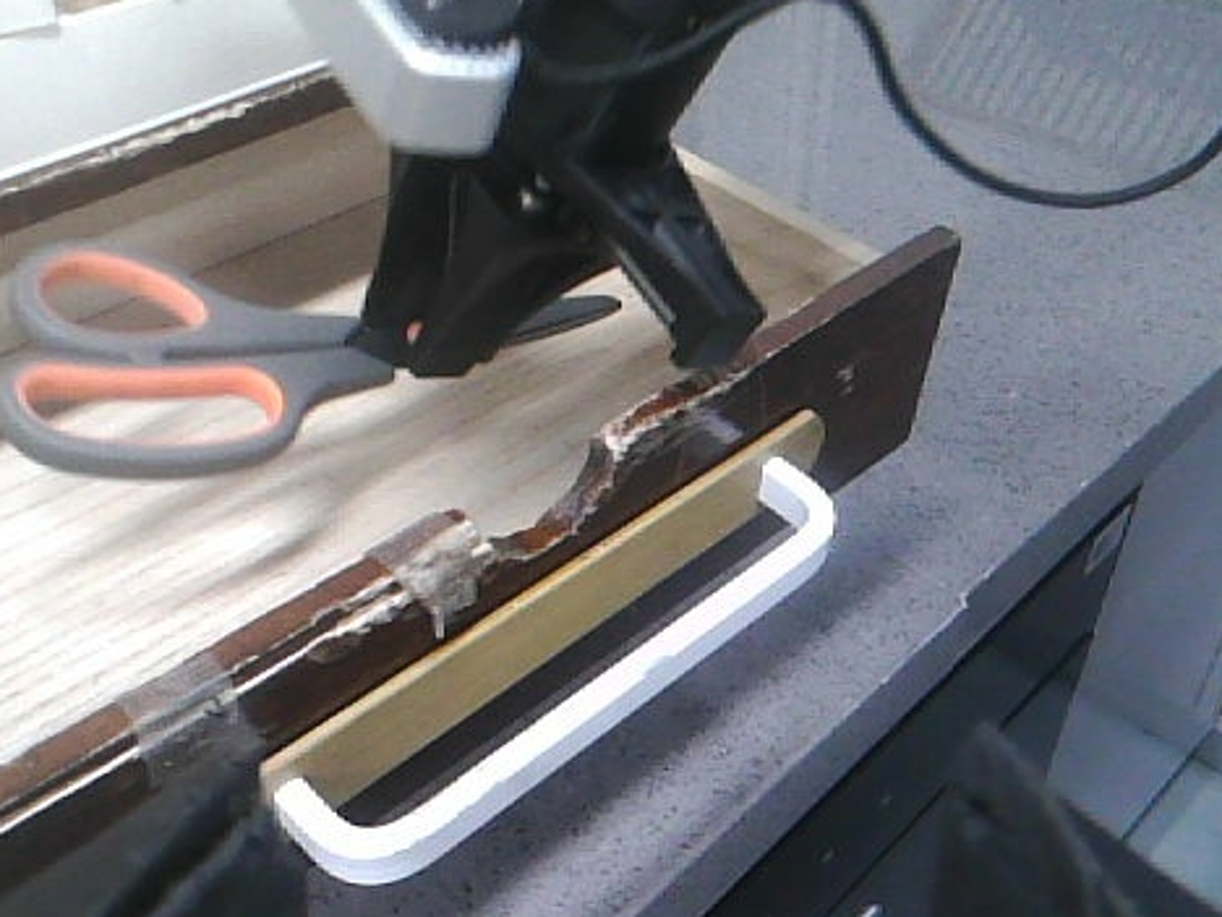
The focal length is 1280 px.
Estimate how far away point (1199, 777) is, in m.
1.390
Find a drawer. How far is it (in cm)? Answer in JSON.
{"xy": [22, 636], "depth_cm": 35.2}
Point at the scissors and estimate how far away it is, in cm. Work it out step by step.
Pixel: (223, 348)
Endpoints: (163, 477), (213, 291)
Size in the image = sqrt((213 - 163)^2 + (477 - 291)^2) = 193 px
Physical size ≈ 5.7 cm
Depth = focal length * physical size / size in the image = 1280 * 5.7 / 193 = 37.8 cm
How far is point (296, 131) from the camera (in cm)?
46.6
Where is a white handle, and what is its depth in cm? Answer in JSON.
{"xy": [356, 852], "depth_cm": 26.5}
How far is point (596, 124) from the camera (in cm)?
29.3
